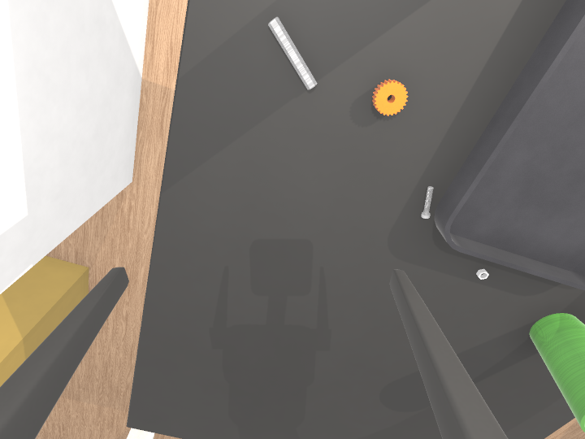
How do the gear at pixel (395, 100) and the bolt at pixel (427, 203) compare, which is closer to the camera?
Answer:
The gear.
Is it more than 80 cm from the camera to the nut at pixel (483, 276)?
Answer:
No.
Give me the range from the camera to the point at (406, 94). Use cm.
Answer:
25.7 cm.
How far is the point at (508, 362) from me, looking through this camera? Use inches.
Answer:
16.3 in.
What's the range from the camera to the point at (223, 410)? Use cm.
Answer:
49.6 cm.
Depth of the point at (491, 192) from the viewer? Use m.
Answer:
0.293 m.
